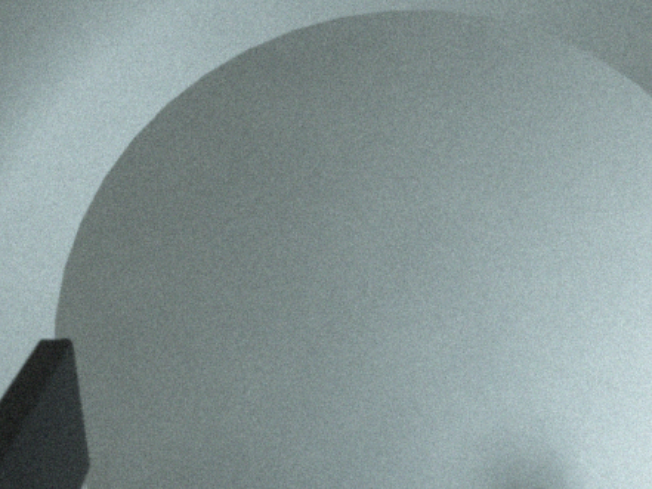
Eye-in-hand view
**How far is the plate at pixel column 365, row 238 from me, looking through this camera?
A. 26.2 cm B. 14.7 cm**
B

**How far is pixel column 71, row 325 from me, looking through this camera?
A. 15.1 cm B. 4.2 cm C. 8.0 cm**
A

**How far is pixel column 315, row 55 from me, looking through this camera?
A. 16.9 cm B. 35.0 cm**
A

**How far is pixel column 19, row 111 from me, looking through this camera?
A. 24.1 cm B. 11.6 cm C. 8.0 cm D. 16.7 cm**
D

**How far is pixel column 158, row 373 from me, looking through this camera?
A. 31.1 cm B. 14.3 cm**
B

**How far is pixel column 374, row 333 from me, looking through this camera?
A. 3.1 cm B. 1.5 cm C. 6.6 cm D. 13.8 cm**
D

